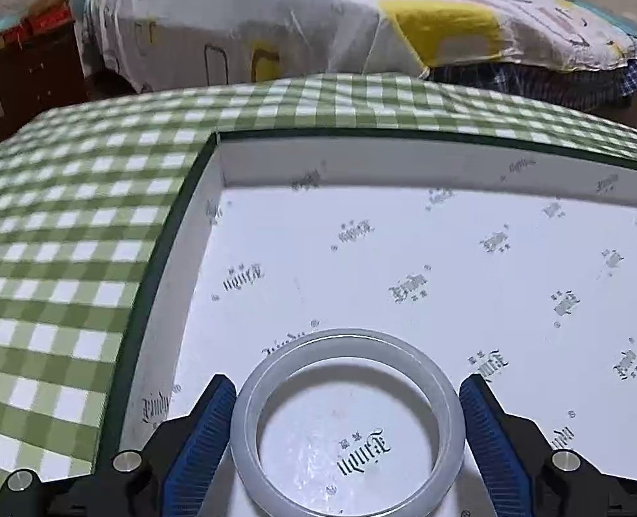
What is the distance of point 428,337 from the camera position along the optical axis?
0.486ft

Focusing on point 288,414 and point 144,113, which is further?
point 144,113

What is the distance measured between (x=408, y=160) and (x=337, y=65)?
0.282 m

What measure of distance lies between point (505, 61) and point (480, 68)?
6.1 centimetres

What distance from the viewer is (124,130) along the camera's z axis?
0.902 feet

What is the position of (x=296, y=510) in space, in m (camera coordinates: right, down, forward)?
(-0.007, 0.067, 0.092)

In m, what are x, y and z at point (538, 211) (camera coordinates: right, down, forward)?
(0.127, -0.029, 0.206)

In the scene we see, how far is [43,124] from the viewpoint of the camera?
37.1cm

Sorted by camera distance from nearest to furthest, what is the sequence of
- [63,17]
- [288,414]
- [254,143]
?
1. [288,414]
2. [254,143]
3. [63,17]

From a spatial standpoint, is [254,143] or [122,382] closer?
[122,382]

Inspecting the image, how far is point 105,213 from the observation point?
0.210 meters

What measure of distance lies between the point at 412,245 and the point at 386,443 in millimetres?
96

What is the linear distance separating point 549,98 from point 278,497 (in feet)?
2.731

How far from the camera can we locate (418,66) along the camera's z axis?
1.277 feet

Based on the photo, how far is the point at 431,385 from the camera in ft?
0.385

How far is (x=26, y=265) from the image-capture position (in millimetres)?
182

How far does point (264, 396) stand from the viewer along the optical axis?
12.2cm

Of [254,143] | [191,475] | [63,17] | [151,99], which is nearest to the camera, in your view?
[191,475]

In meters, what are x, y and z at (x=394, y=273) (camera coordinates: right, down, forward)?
(0.033, 0.006, 0.172)

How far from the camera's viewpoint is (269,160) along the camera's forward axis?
21.1 centimetres

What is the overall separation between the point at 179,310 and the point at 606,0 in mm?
1705

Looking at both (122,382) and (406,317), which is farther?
(406,317)

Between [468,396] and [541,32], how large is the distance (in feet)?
2.308
